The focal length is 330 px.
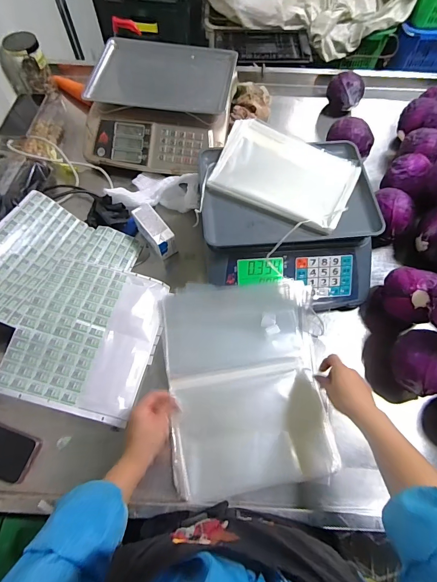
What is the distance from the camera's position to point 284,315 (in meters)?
0.65

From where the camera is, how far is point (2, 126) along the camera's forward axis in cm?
81.8

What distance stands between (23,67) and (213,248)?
2.413 ft

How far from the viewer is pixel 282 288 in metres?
0.65

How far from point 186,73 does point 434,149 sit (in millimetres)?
614

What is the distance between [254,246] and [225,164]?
179 mm

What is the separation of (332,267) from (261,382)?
0.854 feet

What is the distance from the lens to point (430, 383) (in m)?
0.55

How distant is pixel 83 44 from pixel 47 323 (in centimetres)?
135.3

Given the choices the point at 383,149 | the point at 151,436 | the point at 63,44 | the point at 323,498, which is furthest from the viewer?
the point at 63,44

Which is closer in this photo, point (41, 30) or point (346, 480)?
point (346, 480)

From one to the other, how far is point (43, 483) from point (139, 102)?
0.84 metres

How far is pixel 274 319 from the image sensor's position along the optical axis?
0.64 metres

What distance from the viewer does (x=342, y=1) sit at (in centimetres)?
137.1

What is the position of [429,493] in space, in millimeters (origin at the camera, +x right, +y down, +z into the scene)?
(231, 222, 366)

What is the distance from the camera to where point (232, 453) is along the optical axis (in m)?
0.57

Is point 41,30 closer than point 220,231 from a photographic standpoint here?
No

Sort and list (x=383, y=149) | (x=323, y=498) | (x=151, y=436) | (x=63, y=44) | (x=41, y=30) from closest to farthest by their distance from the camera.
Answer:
(x=151, y=436), (x=323, y=498), (x=383, y=149), (x=41, y=30), (x=63, y=44)

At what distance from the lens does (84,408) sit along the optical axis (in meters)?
0.57

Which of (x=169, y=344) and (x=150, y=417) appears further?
(x=169, y=344)

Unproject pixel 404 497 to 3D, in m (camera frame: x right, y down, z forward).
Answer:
(0.209, 0.233, 0.375)

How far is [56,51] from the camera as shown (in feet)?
3.63

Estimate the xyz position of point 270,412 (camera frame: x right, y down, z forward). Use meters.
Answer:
(0.094, 0.218, 0.601)
